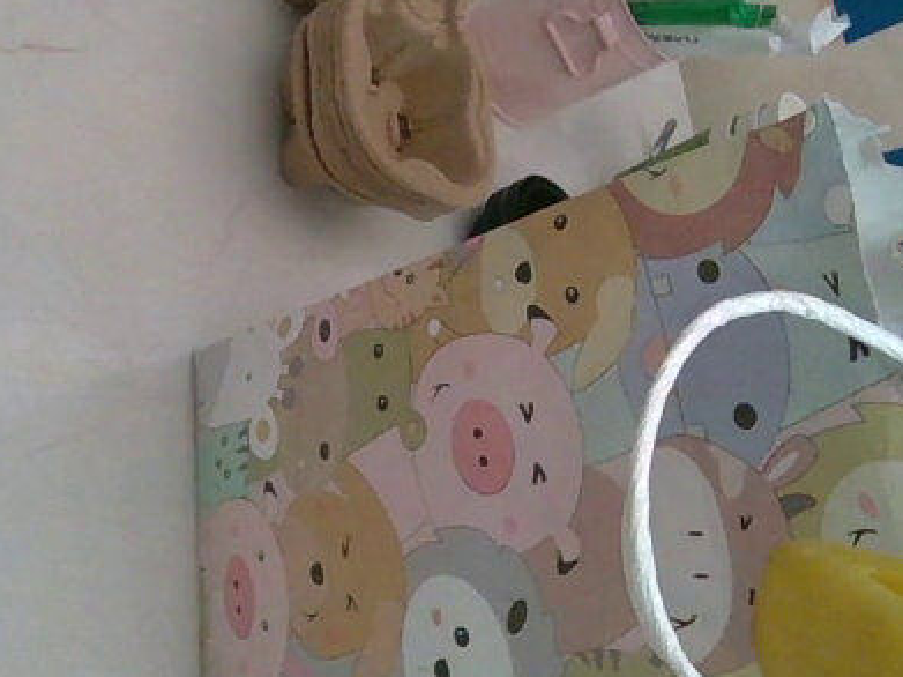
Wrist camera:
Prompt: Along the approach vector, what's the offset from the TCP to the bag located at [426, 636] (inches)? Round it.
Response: About 5 in

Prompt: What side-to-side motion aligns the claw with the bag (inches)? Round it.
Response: Right 1 in

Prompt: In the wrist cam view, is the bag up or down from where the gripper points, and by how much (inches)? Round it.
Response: Down 6 in

